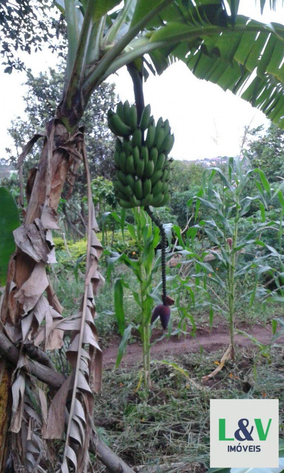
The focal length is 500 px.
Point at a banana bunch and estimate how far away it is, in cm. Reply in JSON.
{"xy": [140, 157], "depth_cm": 278.8}
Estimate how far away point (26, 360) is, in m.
2.346
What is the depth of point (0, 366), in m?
2.383
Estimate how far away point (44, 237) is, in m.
2.409
